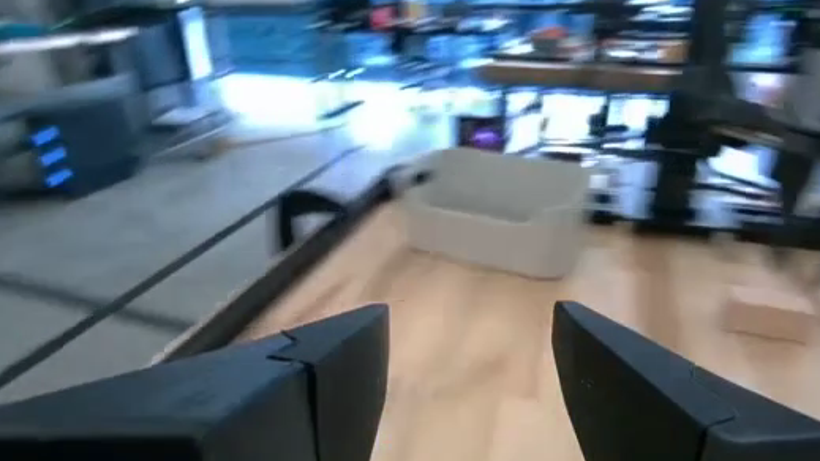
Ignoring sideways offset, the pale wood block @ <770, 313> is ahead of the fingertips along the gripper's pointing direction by 274 mm.
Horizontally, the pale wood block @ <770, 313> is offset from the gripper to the right.
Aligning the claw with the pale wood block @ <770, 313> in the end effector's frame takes 274 mm to the right and 145 mm down.
